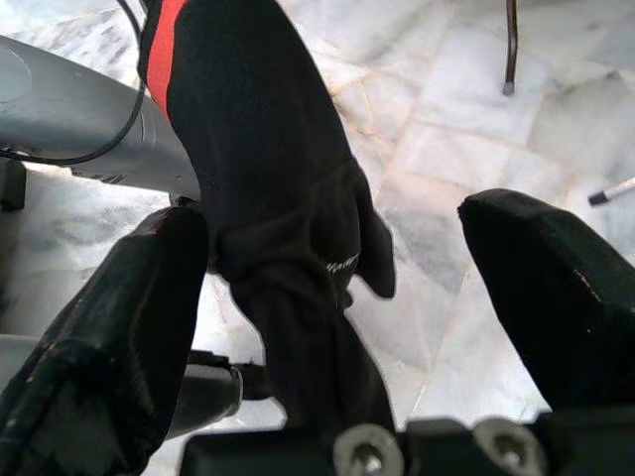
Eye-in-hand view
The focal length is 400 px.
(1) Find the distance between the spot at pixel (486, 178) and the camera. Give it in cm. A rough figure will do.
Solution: The depth is 82 cm.
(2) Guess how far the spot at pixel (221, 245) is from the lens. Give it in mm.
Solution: The depth is 129 mm.
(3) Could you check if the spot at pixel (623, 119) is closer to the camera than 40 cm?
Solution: no
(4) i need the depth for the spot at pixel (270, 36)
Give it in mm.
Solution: It's 120 mm away.
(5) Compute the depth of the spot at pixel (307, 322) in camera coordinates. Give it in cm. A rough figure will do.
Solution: That's 13 cm.
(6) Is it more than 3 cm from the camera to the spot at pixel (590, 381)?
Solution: yes
